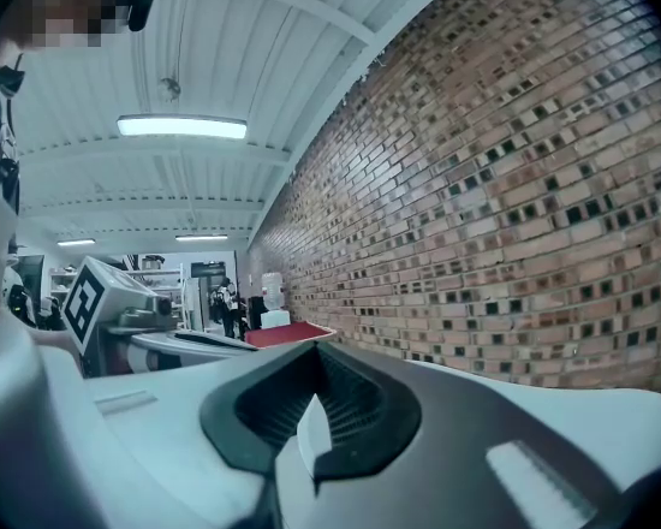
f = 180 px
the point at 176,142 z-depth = 1.373 meters
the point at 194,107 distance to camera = 1.127 meters
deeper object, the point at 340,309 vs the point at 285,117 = the point at 285,117
